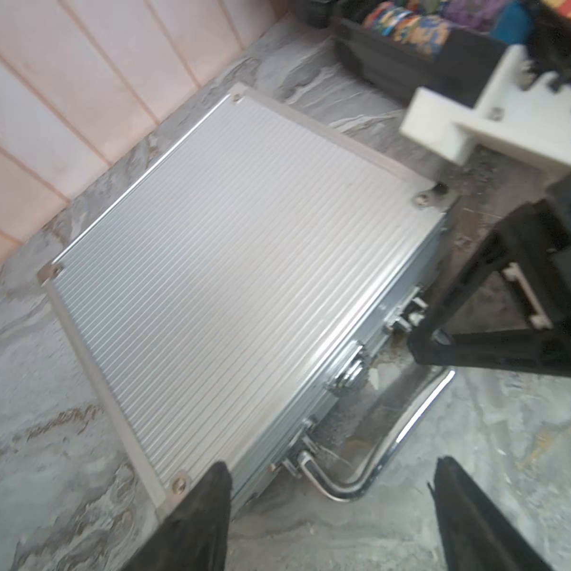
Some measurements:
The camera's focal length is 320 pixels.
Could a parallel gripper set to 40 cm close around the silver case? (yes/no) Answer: Yes
